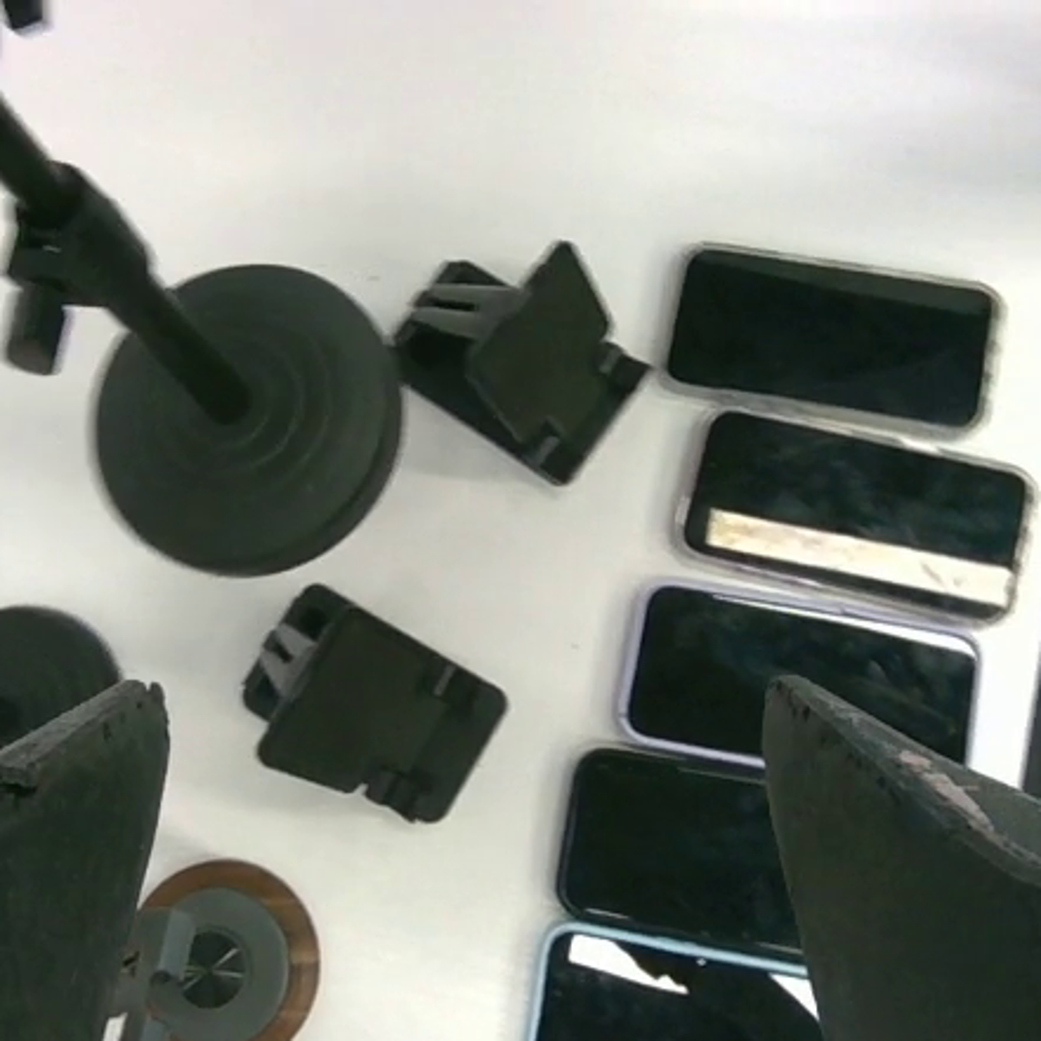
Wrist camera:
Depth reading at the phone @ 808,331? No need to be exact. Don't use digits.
Forty-eight centimetres.
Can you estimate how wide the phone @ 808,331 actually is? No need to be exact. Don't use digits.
Seven centimetres.
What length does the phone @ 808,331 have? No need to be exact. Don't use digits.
Fourteen centimetres.
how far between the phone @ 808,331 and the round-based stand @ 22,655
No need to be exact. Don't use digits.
Forty-one centimetres.
